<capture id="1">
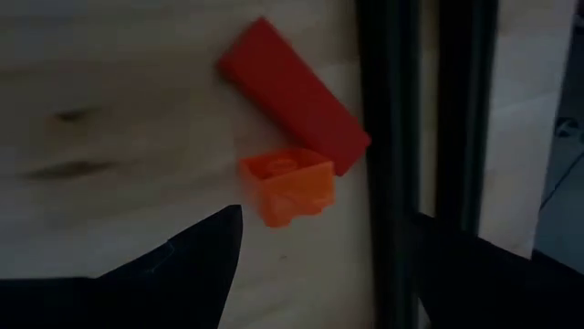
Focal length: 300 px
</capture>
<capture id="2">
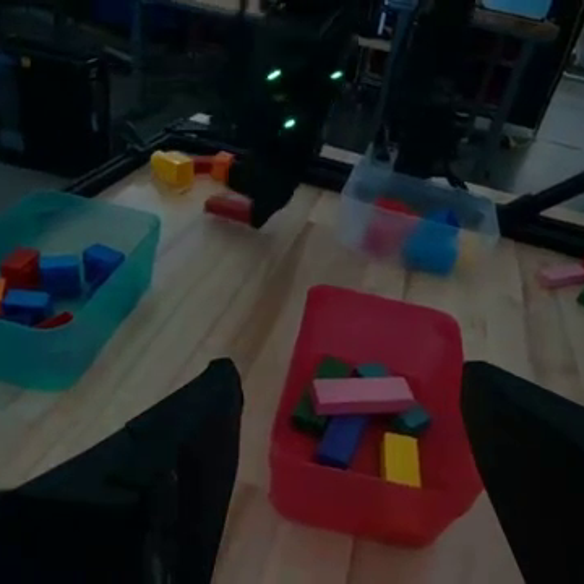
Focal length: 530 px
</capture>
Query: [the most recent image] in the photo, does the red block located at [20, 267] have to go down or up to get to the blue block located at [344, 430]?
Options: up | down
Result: down
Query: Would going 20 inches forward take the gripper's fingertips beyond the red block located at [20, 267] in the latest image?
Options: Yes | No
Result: Yes
